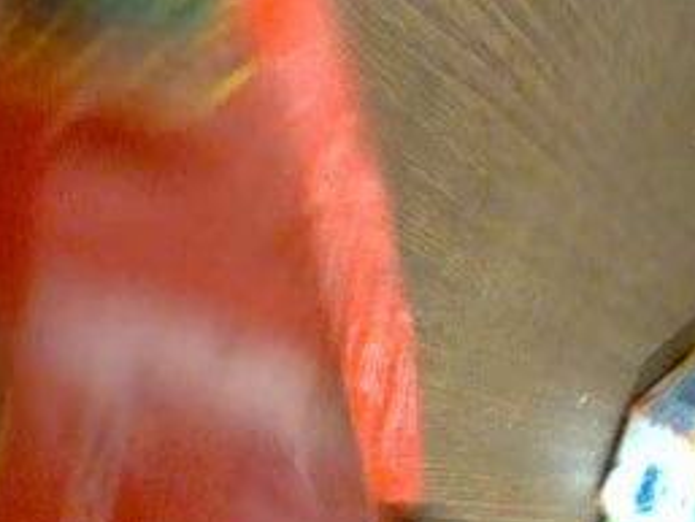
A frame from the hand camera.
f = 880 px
The depth of the spot at (488, 255) is 9.1 inches.
The spot at (615, 263) sits 12.0 inches from the camera.
From the lens, the spot at (655, 9) is about 10.1 inches away.
The distance of the spot at (309, 28) from the spot at (461, 250) is about 3.4 inches.
In this photo, of the spot at (461, 250) and the spot at (309, 28), the one closer to the camera is the spot at (309, 28).
As the crow flies, the spot at (655, 9) to the spot at (417, 477) is 5.5 inches.
In the real scene, the spot at (488, 255) and the spot at (623, 198) are separated by 3.1 inches, point to point.
